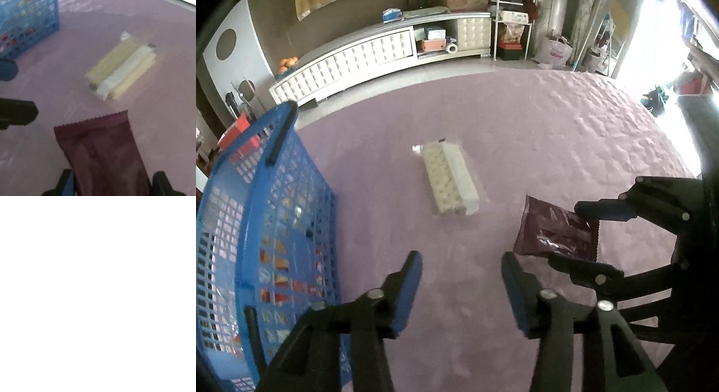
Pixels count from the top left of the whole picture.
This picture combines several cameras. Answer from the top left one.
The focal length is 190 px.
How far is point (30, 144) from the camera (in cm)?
16.9
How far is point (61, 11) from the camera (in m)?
0.301
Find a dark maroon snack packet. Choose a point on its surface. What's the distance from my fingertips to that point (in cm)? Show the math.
Where the fingertips would meet: pixel (115, 177), depth ≈ 12.9 cm
Dark maroon snack packet: pixel (108, 172), depth ≈ 11.6 cm
Forward = object depth - fingertip depth = 11.6 - 12.9 = -1.3 cm
Right of the fingertips ≈ -0.5 cm
Down from the fingertips ≈ -0.7 cm
Total distance = sqrt(forward^2 + right^2 + down^2) = sqrt((-1.3)^2 + (-0.5)^2 + (-0.7)^2) = 1.6 cm
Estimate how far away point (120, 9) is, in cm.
30.0
